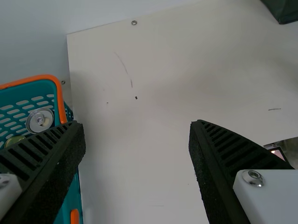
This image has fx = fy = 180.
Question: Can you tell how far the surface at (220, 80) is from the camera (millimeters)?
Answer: 360

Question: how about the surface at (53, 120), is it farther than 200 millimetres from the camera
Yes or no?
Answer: yes

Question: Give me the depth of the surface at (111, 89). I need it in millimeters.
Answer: 373

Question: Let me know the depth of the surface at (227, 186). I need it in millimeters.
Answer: 71

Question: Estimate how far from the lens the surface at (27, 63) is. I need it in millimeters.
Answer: 489

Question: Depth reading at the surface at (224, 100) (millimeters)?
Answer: 343

